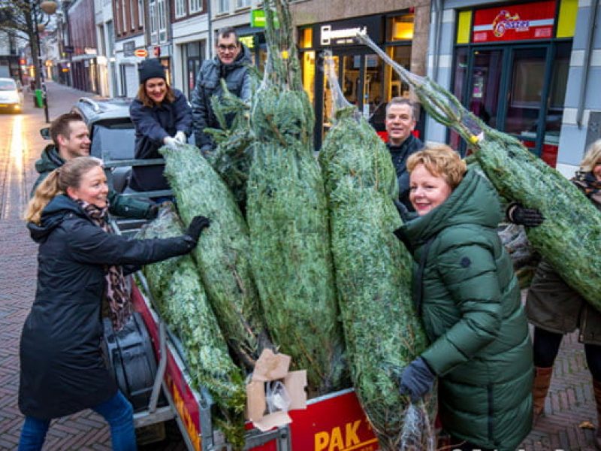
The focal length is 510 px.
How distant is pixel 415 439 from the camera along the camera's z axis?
1883mm

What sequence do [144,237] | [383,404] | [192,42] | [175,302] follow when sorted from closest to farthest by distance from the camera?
[383,404], [175,302], [144,237], [192,42]

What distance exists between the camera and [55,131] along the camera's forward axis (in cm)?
338

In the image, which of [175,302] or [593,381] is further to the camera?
[593,381]

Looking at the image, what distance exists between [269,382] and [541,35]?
7596 millimetres

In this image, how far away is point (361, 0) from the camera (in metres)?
10.8

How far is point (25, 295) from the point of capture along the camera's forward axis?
5.45m

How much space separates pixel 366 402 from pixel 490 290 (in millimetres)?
621

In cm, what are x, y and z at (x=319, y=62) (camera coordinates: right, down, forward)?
(46, -399, 1254)

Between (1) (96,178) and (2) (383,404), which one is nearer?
(2) (383,404)

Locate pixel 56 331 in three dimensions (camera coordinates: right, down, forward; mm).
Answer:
(-1111, 484, 2276)

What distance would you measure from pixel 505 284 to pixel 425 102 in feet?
3.40

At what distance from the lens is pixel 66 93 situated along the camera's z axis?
151ft

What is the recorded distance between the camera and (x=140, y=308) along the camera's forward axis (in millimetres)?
2930

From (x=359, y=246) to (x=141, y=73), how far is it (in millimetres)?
2597

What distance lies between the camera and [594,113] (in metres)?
6.74

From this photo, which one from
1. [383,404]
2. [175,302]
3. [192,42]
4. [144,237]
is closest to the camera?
[383,404]

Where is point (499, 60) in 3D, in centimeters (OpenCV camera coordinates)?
(321, -266, 834)

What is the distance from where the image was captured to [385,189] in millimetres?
2364

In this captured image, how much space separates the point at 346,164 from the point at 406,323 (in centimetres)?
76

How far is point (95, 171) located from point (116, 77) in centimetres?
3721

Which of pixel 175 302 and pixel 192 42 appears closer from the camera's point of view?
pixel 175 302

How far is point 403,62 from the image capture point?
412 inches
